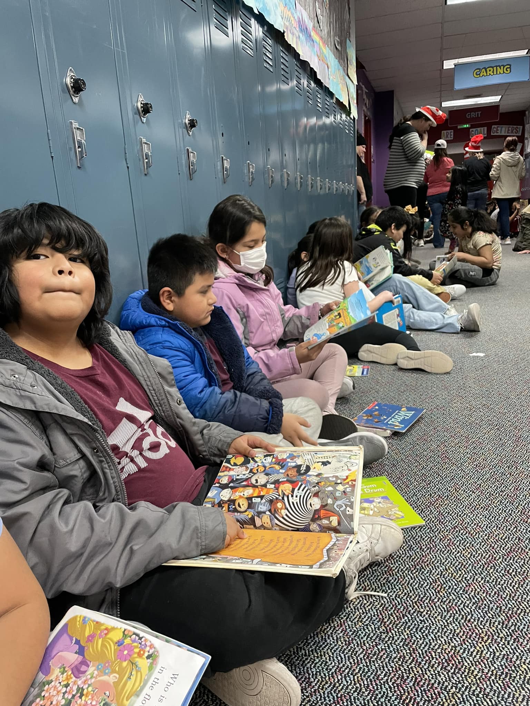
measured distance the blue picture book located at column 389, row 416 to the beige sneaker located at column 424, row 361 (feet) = 1.7
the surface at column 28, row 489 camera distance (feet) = 3.2
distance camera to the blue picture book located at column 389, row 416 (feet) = 6.2
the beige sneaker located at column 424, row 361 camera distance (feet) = 7.7
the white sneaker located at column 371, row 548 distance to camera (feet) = 4.1
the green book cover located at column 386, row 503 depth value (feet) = 4.8
